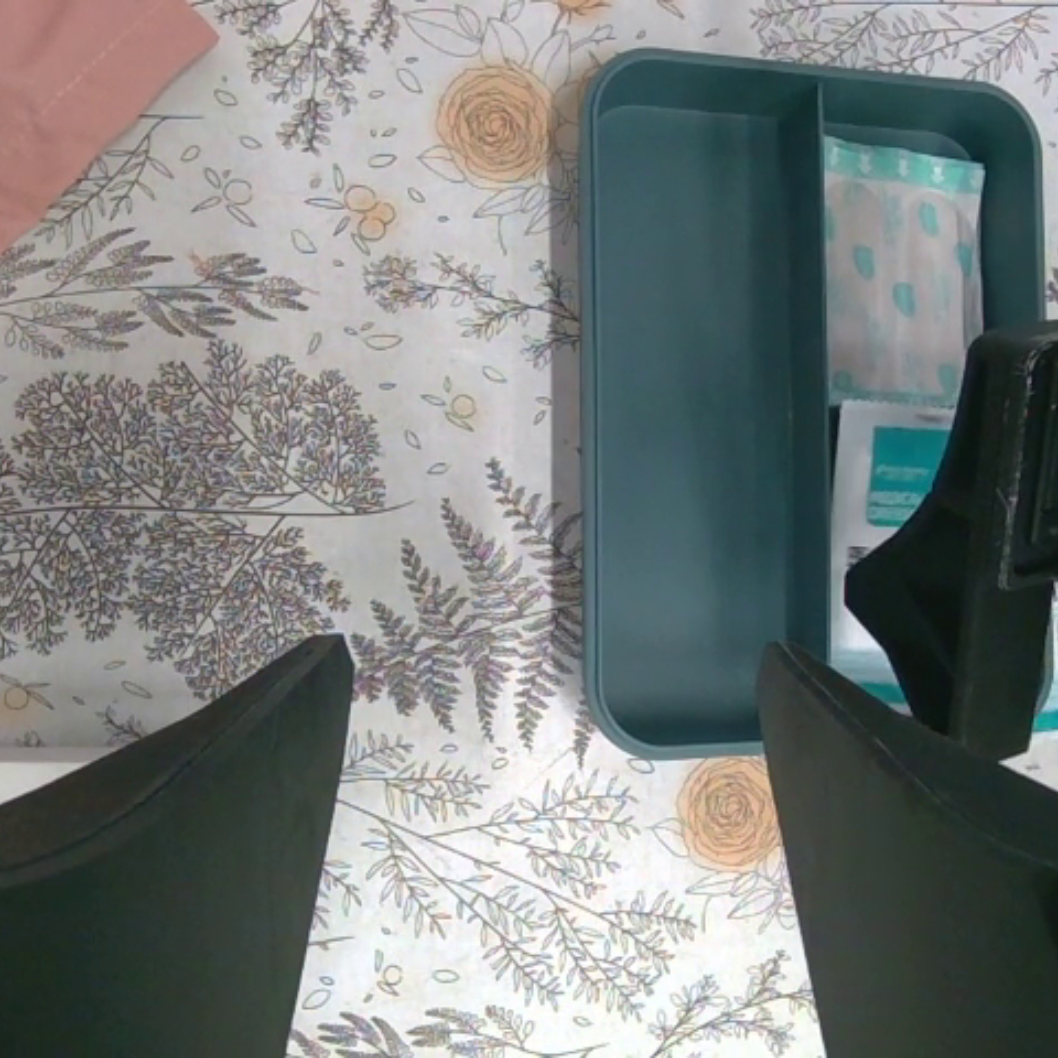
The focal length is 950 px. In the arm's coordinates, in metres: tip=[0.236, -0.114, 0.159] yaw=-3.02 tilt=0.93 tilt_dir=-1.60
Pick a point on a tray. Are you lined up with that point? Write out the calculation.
Tray: pixel (706, 435)
Going straight down, the gripper lands at: (467, 618)
Gap right in the image ≈ 0.079 m
Gap up in the image ≈ 0.060 m
Image right, in the arm's axes = (cos(yaw), sin(yaw)) = (cos(-3.02), sin(-3.02)) = (-0.993, -0.121)
Image up, in the arm's axes = (-sin(yaw), cos(yaw)) = (0.121, -0.993)
Move = gap right * image right + gap up * image up = 0.079 * (-0.993, -0.121) + 0.060 * (0.121, -0.993) = (-0.071, -0.069) m
New position = tip + move = (0.236, -0.114) + (-0.071, -0.069) = (0.165, -0.183) m
Distance to move = sqrt((-0.071)^2 + (-0.069)^2) = 0.099 m
Lined up (within 0.02 m)? 0.099 >= 0.02, so no
